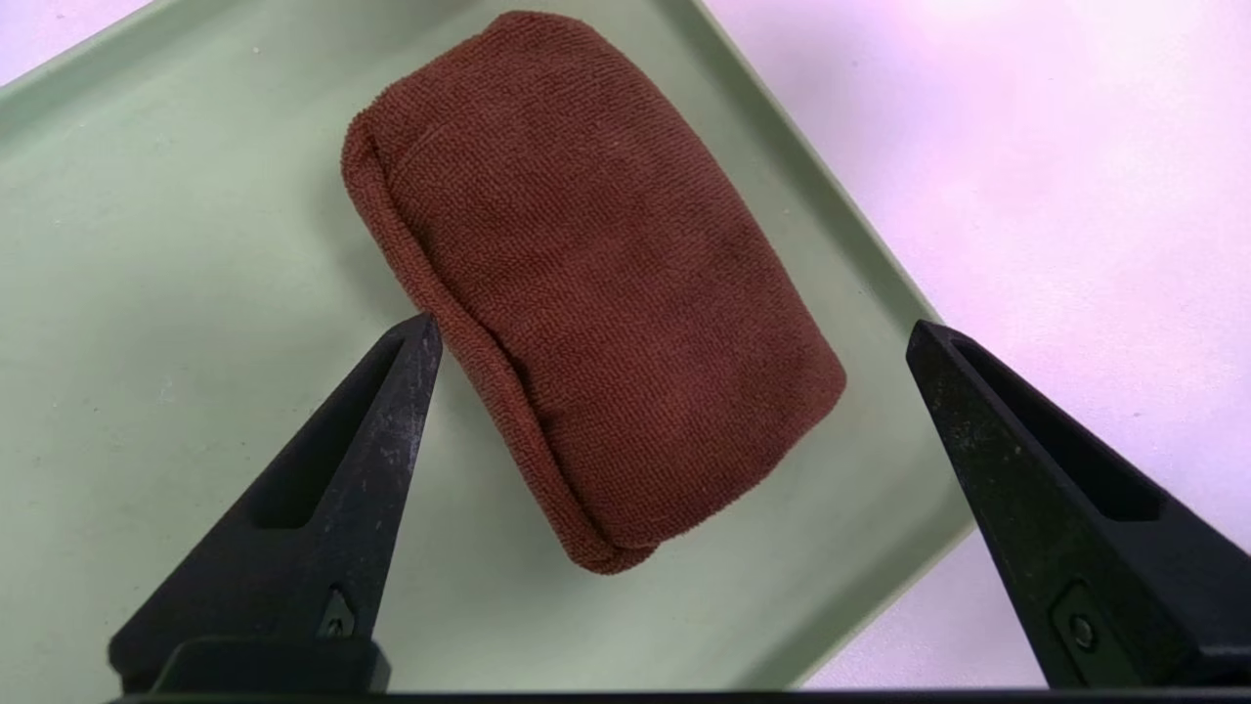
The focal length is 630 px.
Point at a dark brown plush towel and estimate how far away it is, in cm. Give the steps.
Position in the image: (553, 211)
Edge pixels: (453, 49), (731, 501)
Size in the image = √((731 − 453)² + (501 − 49)²) = 531 px
Physical size ≈ 11.7 cm
Depth = focal length × physical size / size in the image = 630 × 11.7 / 531 = 13.9 cm
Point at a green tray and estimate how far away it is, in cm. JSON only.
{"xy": [201, 294], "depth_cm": 18.2}
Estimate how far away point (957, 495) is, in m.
0.21
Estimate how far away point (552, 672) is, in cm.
18.6
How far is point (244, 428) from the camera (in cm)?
18.0
